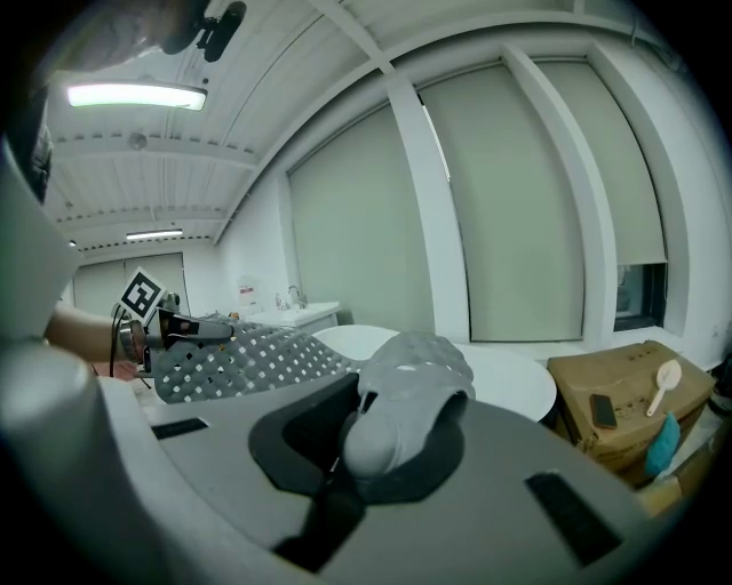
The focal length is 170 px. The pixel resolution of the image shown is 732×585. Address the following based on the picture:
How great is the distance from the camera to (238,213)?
2.735 meters

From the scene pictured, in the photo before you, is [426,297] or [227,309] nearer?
[426,297]

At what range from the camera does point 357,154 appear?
4.314 ft

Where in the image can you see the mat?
(420, 350)

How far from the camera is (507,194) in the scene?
0.806 metres

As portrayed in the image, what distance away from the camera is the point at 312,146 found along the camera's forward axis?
1.554 m

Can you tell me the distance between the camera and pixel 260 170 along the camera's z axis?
6.062 feet

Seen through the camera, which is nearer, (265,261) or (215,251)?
(265,261)

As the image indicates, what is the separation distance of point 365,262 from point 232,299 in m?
3.981

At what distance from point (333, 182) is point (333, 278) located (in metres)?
0.960

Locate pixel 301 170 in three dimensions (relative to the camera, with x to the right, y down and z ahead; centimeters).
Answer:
(-77.7, -144.3, 176.5)

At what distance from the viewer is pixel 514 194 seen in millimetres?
781

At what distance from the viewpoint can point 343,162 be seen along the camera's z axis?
1.409 meters

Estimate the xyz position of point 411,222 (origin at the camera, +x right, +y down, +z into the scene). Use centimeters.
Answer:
(32.6, -49.1, 117.4)

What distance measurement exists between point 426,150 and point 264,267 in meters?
2.342

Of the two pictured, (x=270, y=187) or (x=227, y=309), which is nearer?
(x=270, y=187)

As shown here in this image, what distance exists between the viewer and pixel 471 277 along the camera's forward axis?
3.400 feet

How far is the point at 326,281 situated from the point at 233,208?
8.740 feet
